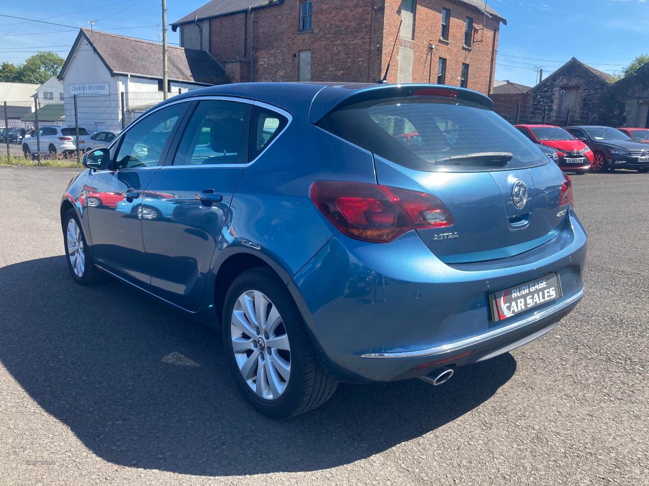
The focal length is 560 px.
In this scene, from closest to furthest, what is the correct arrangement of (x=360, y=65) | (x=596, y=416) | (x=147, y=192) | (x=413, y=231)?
1. (x=413, y=231)
2. (x=596, y=416)
3. (x=147, y=192)
4. (x=360, y=65)

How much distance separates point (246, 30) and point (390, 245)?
1378 inches

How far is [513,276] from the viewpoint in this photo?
2738 millimetres

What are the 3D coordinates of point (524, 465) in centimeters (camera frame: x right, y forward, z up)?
(92, 256, -102)

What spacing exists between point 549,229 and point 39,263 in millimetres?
5263

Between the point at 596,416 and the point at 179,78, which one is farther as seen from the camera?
the point at 179,78

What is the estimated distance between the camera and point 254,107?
3.29 m

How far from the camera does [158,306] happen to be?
4734 mm

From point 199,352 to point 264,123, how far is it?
1.65 meters

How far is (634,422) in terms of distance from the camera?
2900 mm

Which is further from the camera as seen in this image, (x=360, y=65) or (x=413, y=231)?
(x=360, y=65)

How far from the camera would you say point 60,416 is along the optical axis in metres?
2.98

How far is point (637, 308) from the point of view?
4562 millimetres

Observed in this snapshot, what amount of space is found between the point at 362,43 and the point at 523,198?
27.2m

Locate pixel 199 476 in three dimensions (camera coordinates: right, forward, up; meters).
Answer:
(-0.56, 2.51, -1.05)

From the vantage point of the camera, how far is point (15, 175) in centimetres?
1558

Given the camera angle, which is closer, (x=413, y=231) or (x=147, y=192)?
(x=413, y=231)

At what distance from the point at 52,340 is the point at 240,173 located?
201cm

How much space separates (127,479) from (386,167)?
5.94 feet

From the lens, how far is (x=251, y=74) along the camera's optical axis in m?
34.8

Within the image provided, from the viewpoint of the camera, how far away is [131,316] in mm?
4488

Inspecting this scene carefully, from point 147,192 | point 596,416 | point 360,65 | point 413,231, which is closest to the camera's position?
point 413,231

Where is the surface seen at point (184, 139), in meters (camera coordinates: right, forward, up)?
(-0.94, 3.75, 0.70)
